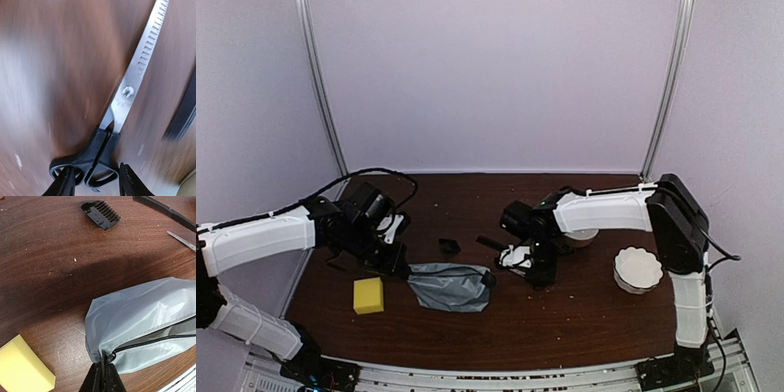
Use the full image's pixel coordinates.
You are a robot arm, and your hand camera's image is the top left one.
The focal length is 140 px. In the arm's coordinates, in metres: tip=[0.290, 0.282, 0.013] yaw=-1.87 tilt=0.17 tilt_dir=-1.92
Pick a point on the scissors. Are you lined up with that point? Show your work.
Scissors: pixel (125, 102)
Going straight down, the gripper lands at: (96, 171)
Error right in the image ≈ 0.016 m
Error up in the image ≈ 0.054 m
Image right, in the arm's axes = (cos(yaw), sin(yaw)) = (cos(-1.87), sin(-1.87)) = (-0.295, -0.956)
Image up, in the arm's axes = (-sin(yaw), cos(yaw)) = (0.956, -0.295)
Move = error right × image right + error up × image up = 0.016 × (-0.295, -0.956) + 0.054 × (0.956, -0.295) = (0.047, -0.031) m
New position = tip + move = (0.290, 0.282) + (0.047, -0.031) = (0.337, 0.251) m
Distance to move = √(0.047² + (-0.031)²) = 0.056 m
Lined up (within 0.02 m)? 0.056 ≥ 0.02, so no
